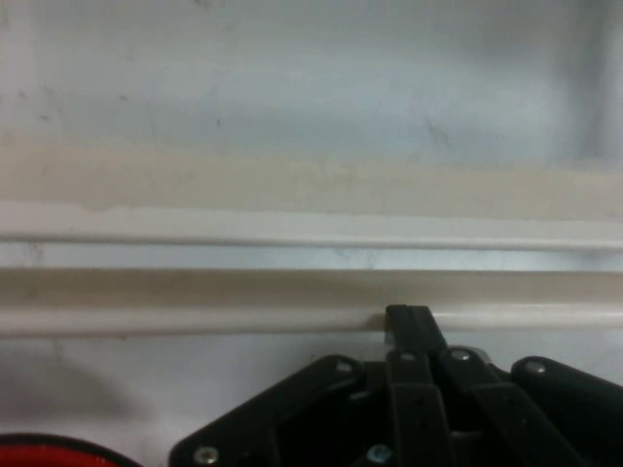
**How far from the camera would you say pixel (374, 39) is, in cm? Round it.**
35 centimetres

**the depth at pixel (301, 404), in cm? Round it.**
12 centimetres

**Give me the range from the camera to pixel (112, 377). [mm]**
276 millimetres

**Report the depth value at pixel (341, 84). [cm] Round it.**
34 centimetres

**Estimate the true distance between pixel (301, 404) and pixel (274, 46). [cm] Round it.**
26 centimetres

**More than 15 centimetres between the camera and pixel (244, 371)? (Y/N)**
Y

